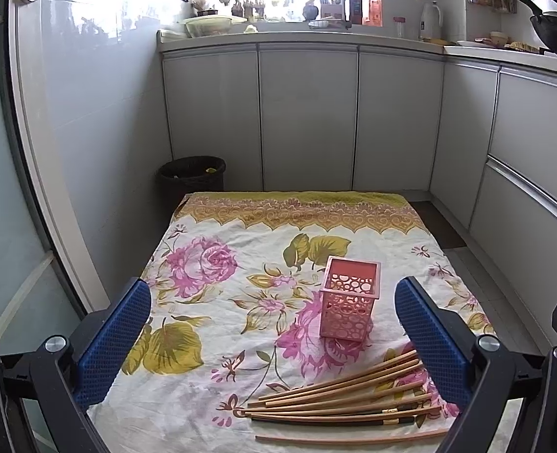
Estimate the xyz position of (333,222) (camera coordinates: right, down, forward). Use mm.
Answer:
(129, -10, 705)

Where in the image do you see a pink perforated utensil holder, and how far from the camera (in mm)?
(349, 299), 385 mm

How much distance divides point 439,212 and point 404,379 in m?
1.203

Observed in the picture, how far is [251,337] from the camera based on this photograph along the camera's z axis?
1.432ft

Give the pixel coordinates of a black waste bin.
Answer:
[190,173]

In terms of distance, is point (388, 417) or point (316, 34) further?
point (316, 34)

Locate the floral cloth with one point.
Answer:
(226, 367)

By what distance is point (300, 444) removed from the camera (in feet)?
0.945

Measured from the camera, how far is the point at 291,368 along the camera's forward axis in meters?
0.388

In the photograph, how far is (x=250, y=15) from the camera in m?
1.413

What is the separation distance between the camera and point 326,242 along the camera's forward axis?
641 mm

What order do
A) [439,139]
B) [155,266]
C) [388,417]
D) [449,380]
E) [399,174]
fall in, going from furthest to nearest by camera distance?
[399,174] > [439,139] > [155,266] > [388,417] > [449,380]

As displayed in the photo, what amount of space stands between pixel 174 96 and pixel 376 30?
1203 millimetres

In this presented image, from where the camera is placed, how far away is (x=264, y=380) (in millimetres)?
370

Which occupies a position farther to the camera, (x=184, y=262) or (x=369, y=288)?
(x=184, y=262)

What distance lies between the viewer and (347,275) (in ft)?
1.455

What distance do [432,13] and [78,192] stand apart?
73.37 inches

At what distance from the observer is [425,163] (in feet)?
4.230

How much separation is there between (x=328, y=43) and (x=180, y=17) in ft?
2.573

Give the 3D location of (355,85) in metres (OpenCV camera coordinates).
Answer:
(0.315, -0.565, 1.106)
